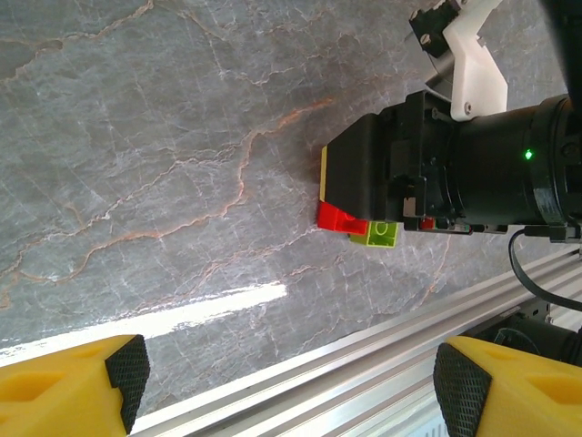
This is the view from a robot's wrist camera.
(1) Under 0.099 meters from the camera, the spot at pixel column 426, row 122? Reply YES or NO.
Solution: NO
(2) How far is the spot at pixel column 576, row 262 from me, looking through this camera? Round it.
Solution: 0.56 meters
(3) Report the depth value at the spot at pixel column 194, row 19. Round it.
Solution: 0.21 meters
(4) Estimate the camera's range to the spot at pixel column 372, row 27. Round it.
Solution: 0.28 meters
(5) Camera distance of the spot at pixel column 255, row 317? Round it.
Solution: 0.25 meters
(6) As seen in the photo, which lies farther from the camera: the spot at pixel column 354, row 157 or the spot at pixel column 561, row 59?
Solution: The spot at pixel column 354, row 157
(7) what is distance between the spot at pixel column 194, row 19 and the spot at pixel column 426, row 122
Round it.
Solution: 0.14 meters
